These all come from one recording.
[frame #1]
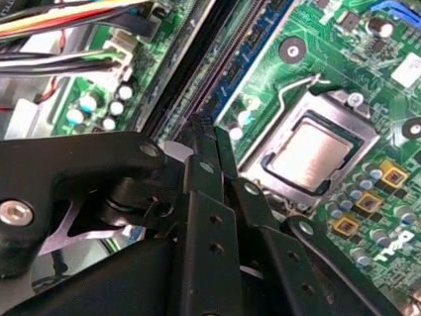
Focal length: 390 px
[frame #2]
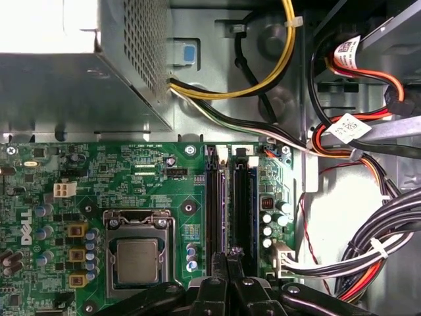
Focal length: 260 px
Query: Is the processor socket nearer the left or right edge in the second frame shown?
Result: left
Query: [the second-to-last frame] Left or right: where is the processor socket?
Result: right
